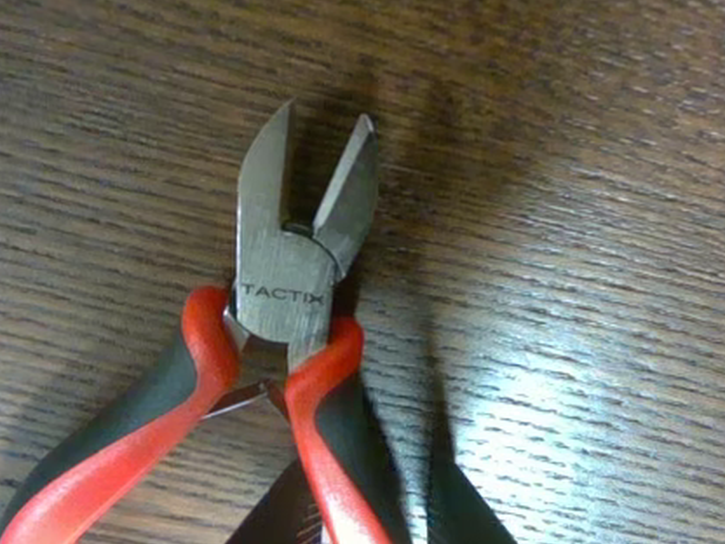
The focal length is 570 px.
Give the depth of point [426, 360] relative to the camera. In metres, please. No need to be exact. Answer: Approx. 0.09 metres
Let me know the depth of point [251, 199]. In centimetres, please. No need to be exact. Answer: Approx. 7 centimetres
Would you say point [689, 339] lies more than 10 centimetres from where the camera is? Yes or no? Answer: No
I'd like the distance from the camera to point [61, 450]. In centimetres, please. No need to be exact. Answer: Approx. 9 centimetres
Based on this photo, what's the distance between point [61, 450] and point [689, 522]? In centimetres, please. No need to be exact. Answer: Approx. 11 centimetres
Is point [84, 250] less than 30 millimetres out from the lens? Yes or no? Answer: No
